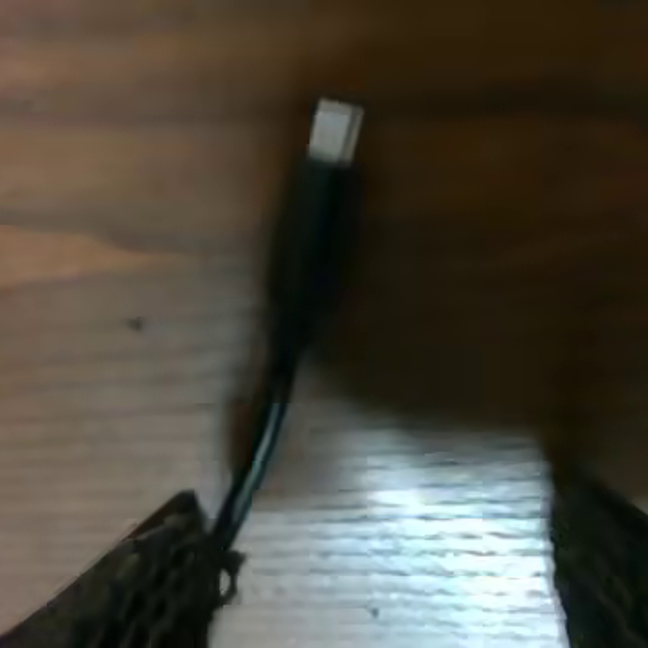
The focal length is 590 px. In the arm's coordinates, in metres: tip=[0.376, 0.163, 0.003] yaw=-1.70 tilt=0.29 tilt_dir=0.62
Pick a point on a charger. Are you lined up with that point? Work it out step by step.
Charger: pixel (310, 234)
Spot straight below the gripper: (370, 506)
Offset right in the picture ≈ -0.008 m
Offset up in the picture ≈ 0.047 m
Picture right, in the arm's axes = (cos(yaw), sin(yaw)) = (cos(-1.70), sin(-1.70)) = (-0.129, -0.992)
Picture up, in the arm's axes = (-sin(yaw), cos(yaw)) = (0.992, -0.129)
Move = offset right * picture right + offset up * picture up = -0.008 * (-0.129, -0.992) + 0.047 * (0.992, -0.129) = (0.048, 0.002) m
Target = tip + move = (0.376, 0.163) + (0.048, 0.002) = (0.424, 0.165) m
Distance to move = sqrt(0.048^2 + 0.002^2) = 0.048 m
Lined up (within 0.02 m)? 0.048 >= 0.02, so no
